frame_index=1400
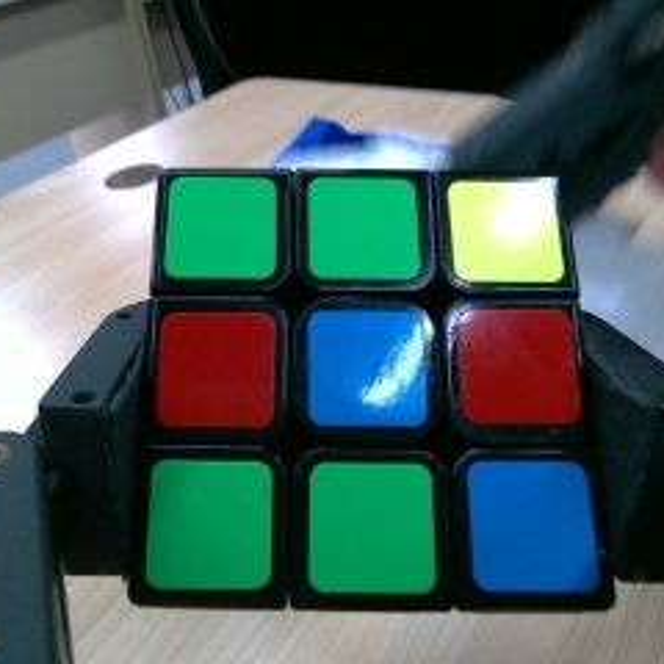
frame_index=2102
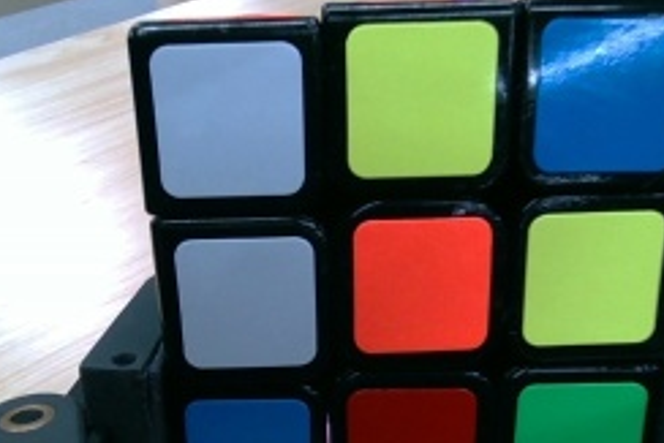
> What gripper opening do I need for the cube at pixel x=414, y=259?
1.7 centimeters.
